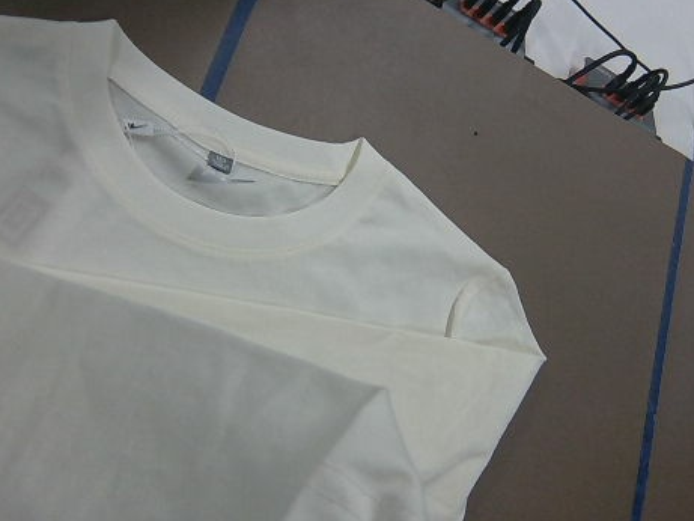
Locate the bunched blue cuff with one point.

I can't spot any bunched blue cuff.

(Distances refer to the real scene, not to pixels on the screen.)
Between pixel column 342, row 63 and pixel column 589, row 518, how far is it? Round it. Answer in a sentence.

The distance of pixel column 589, row 518 from pixel column 342, row 63 is about 0.36 meters.

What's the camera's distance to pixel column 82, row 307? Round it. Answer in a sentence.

The range from the camera to pixel column 82, row 307 is 0.33 meters.

